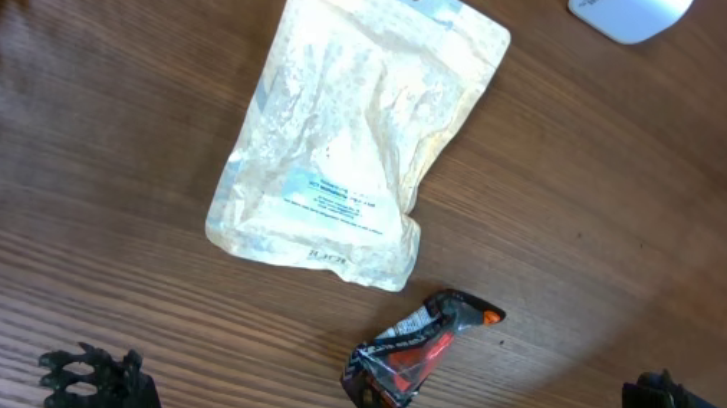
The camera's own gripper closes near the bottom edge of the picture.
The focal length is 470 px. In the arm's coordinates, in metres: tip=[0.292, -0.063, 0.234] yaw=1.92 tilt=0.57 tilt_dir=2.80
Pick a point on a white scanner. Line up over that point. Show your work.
White scanner: at (631, 5)
Going straight down, the gripper lands at: (263, 272)
Error right in the picture ≈ 0.292 m
Error up in the picture ≈ 0.220 m
Picture right, in the arm's axes = (cos(yaw), sin(yaw)) = (cos(1.92), sin(1.92)) = (-0.342, 0.940)
Picture up, in the arm's axes = (-sin(yaw), cos(yaw)) = (-0.940, -0.342)
Move = error right * picture right + error up * picture up = 0.292 * (-0.342, 0.940) + 0.220 * (-0.940, -0.342) = (-0.307, 0.199) m
Goal = tip + move = (0.292, -0.063) + (-0.307, 0.199) = (-0.015, 0.136) m
Distance to move = sqrt((-0.307)^2 + 0.199^2) = 0.366 m
Lined up to begin with (within 0.02 m)? 0.366 >= 0.02, so no
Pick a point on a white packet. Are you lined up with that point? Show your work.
White packet: at (385, 53)
Going straight down, the gripper lands at: (263, 272)
Error right in the picture ≈ 0.079 m
Error up in the picture ≈ 0.153 m
Picture right, in the arm's axes = (cos(yaw), sin(yaw)) = (cos(1.92), sin(1.92)) = (-0.342, 0.940)
Picture up, in the arm's axes = (-sin(yaw), cos(yaw)) = (-0.940, -0.342)
Move = error right * picture right + error up * picture up = 0.079 * (-0.342, 0.940) + 0.153 * (-0.940, -0.342) = (-0.171, 0.022) m
Goal = tip + move = (0.292, -0.063) + (-0.171, 0.022) = (0.121, -0.041) m
Distance to move = sqrt((-0.171)^2 + 0.022^2) = 0.172 m
Lined up (within 0.02 m)? 0.172 >= 0.02, so no
